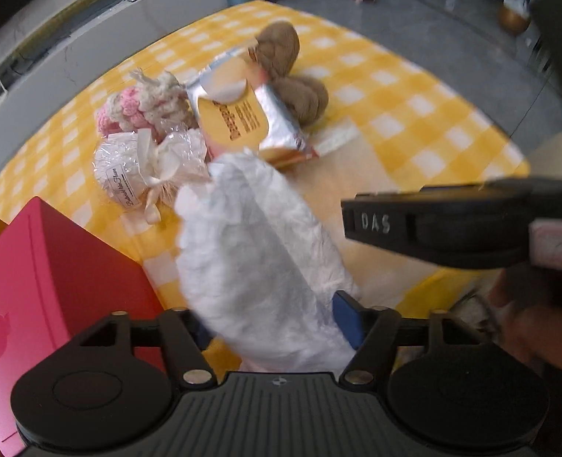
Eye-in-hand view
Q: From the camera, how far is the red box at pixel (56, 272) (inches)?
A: around 3.6 inches
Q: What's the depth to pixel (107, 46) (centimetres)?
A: around 101.5 centimetres
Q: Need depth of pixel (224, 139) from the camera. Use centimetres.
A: around 19.6 centimetres
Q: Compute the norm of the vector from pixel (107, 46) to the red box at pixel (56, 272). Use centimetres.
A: around 160.3 centimetres
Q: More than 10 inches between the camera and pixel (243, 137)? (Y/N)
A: N
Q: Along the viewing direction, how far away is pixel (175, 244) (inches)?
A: around 8.2 inches
